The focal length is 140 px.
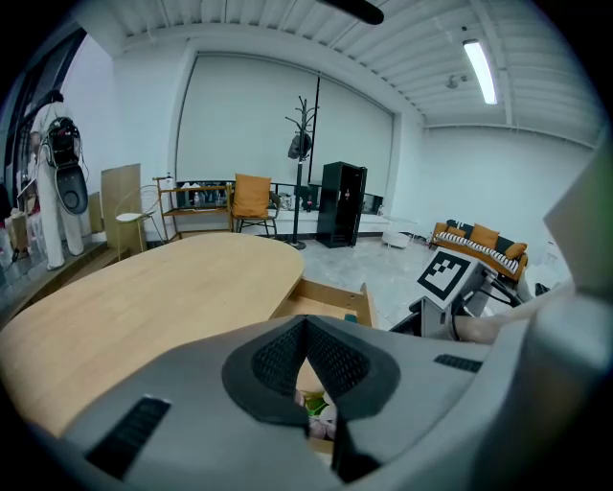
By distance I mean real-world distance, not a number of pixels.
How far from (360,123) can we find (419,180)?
6.539 ft

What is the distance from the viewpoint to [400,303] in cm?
92.0

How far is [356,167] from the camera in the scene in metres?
1.600

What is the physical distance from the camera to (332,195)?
1.705 metres

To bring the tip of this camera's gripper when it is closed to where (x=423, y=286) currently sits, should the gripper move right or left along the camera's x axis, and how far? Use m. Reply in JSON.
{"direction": "right", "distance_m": 0.137}

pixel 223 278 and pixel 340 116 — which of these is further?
pixel 340 116

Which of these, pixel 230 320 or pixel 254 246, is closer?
pixel 230 320

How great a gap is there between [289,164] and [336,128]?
101.5cm

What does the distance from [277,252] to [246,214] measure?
1.099 meters

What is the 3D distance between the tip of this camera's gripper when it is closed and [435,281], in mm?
146

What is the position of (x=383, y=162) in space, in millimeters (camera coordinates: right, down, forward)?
(1541, -1652, 2429)

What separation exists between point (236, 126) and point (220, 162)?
0.494 metres

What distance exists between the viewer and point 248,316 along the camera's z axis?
0.695ft

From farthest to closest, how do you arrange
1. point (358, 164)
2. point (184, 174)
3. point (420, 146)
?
point (420, 146) > point (358, 164) > point (184, 174)

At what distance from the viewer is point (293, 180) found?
1901 millimetres

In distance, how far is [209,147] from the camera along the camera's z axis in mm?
1335

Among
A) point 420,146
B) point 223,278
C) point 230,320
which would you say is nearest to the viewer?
point 230,320

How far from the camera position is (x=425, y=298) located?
13.2cm

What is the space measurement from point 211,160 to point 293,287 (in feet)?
6.242

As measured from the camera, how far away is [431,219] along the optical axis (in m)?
2.734

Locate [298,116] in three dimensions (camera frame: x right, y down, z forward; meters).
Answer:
(-0.095, -1.769, 1.588)

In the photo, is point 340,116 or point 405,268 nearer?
point 405,268

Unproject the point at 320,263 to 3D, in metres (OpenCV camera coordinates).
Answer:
(0.151, 0.172, 1.448)

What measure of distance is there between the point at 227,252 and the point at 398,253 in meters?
2.251

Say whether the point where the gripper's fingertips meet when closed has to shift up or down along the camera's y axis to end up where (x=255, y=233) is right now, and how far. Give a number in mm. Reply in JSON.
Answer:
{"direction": "up", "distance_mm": 215}

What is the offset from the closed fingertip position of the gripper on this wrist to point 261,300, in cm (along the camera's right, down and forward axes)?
(-8.9, 4.7, 14.1)

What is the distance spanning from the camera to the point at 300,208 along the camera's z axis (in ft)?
6.711
